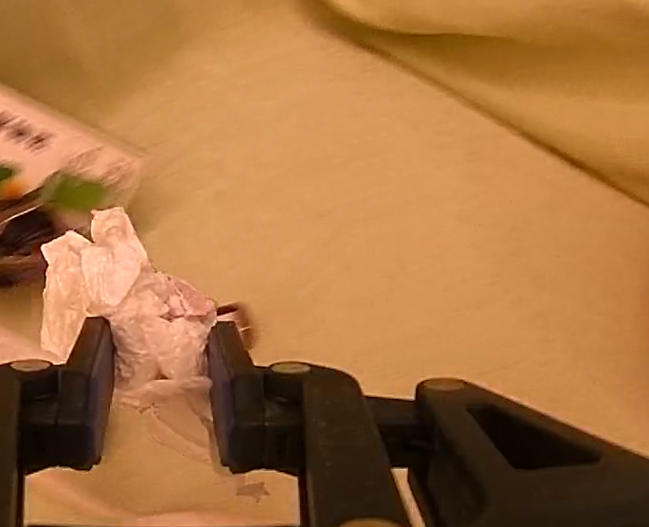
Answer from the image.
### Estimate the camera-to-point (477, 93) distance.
Looks like 21.6 inches.

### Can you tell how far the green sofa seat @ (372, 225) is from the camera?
16.5 inches or so.

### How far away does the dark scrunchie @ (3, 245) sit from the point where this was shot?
Approximately 11.5 inches.

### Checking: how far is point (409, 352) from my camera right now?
Maybe 14.2 inches.

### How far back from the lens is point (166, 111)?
About 17.5 inches from the camera.

